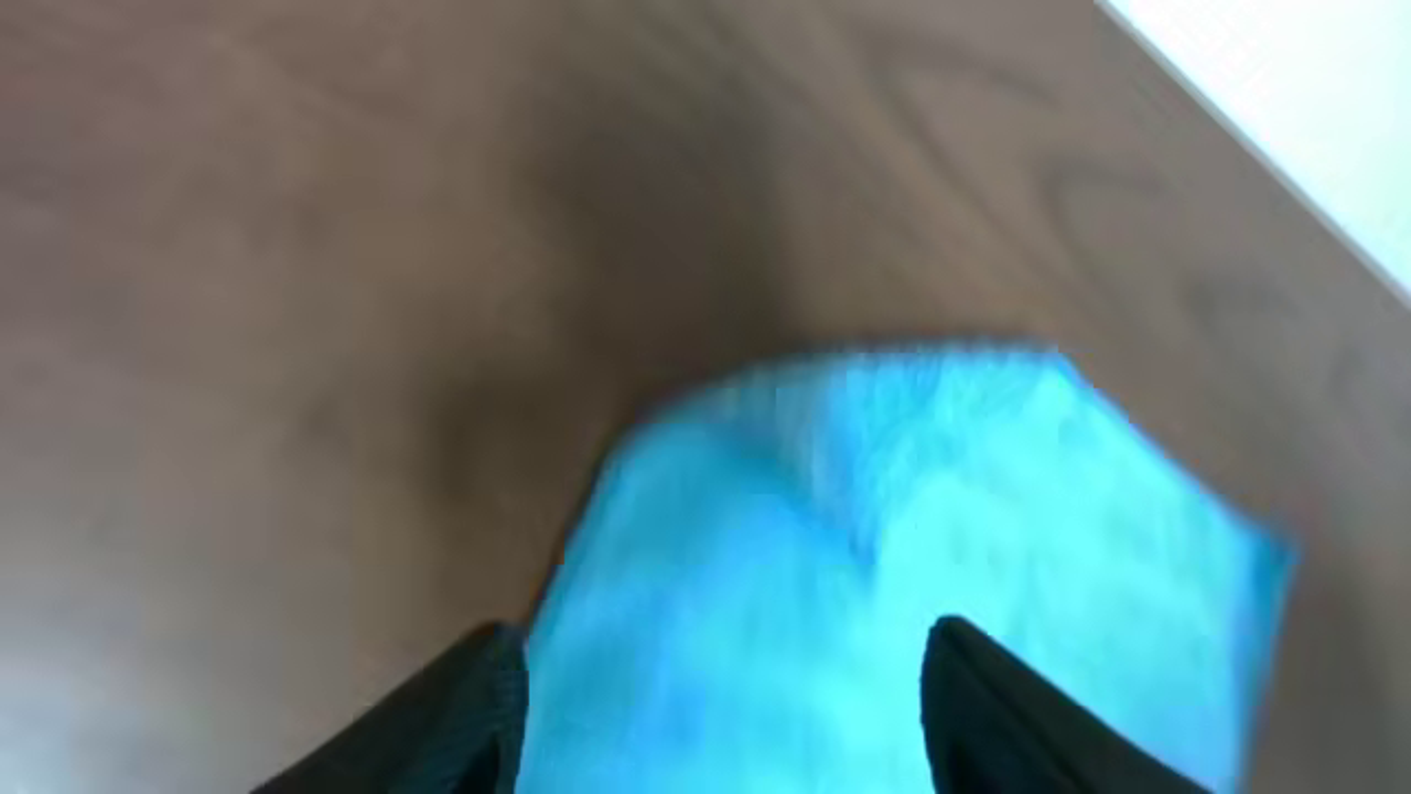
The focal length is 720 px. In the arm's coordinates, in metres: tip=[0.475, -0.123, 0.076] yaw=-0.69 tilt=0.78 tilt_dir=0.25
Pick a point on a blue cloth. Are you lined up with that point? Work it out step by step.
Blue cloth: at (865, 495)
Where the gripper would land, going straight down: (525, 588)
Gap right in the image ≈ 0.102 m
Gap up in the image ≈ 0.023 m
Image right, in the arm's axes = (cos(yaw), sin(yaw)) = (cos(-0.69), sin(-0.69)) = (0.771, -0.637)
Image up, in the arm's axes = (-sin(yaw), cos(yaw)) = (0.637, 0.771)
Move = gap right × image right + gap up × image up = 0.102 × (0.771, -0.637) + 0.023 × (0.637, 0.771) = (0.093, -0.047) m
Goal = tip + move = (0.475, -0.123) + (0.093, -0.047) = (0.568, -0.170) m
Distance to move = √(0.093² + (-0.047)²) = 0.104 m
Lined up (within 0.02 m)? 0.104 ≥ 0.02, so no
